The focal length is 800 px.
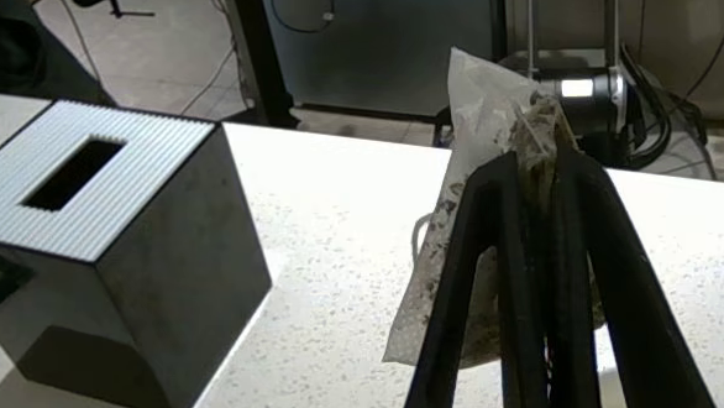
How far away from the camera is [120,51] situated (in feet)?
8.447

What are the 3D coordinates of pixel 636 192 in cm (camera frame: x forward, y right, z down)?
(62.0, 22.4, -0.9)

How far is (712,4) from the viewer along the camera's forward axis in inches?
61.24

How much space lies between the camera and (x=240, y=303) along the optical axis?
57.6 cm

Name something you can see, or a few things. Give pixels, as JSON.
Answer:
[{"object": "tea bag", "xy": [481, 118]}]

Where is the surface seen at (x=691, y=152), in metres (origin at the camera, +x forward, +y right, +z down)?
(1.517, 0.664, -0.103)

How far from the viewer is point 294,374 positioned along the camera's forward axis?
0.555 m

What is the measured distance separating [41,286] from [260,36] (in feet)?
4.236

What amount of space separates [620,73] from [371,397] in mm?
943

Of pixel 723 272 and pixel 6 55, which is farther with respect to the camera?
pixel 6 55

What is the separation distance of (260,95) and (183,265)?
1335 mm

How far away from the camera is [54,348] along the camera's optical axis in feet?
1.749

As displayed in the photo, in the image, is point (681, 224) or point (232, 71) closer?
point (681, 224)

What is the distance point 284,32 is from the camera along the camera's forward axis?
1.975 metres

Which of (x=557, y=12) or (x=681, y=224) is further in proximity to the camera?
(x=557, y=12)

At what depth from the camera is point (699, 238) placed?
1.867 ft

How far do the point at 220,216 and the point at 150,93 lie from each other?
193.9 centimetres

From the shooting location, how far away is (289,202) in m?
0.685
